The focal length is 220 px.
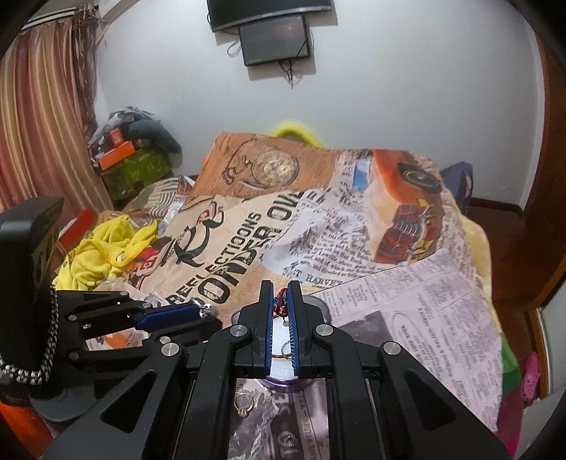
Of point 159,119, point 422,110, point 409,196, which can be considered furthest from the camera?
point 159,119

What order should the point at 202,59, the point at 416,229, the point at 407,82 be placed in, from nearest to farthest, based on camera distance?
the point at 416,229
the point at 407,82
the point at 202,59

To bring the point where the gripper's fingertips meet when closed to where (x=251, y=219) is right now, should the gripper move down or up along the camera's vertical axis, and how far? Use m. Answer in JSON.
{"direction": "up", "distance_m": 0.061}

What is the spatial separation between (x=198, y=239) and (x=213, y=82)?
134.8 cm

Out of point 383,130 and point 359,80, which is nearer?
point 359,80

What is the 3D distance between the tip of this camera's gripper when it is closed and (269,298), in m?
0.03

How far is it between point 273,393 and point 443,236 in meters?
0.35

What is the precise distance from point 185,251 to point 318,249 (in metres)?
0.20

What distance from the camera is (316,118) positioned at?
1.20 metres

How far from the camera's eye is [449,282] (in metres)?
0.22

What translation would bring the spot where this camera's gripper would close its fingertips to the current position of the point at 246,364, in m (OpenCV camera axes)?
(-0.011, 0.008, -0.064)

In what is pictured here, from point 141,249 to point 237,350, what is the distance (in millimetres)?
533

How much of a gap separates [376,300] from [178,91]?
5.640ft

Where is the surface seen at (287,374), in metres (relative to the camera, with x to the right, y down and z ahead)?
(0.009, 0.119, 0.157)

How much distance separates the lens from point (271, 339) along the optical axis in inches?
3.06

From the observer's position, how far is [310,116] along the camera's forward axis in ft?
3.95

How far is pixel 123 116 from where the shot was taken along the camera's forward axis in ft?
3.84

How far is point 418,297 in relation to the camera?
0.702 ft

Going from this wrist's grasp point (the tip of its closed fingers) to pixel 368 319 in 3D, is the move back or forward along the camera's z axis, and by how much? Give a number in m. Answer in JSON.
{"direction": "forward", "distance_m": 0.084}

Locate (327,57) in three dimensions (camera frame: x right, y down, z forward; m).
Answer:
(0.293, -1.017, 0.931)

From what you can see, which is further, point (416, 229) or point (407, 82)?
point (407, 82)

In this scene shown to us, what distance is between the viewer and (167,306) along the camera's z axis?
0.14 metres

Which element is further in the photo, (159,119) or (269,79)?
(159,119)

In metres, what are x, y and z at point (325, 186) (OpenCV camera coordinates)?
(0.121, -0.117, 0.521)

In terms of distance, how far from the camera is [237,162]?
60.1 centimetres

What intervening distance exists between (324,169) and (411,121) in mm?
938

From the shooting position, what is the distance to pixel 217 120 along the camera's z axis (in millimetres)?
1344
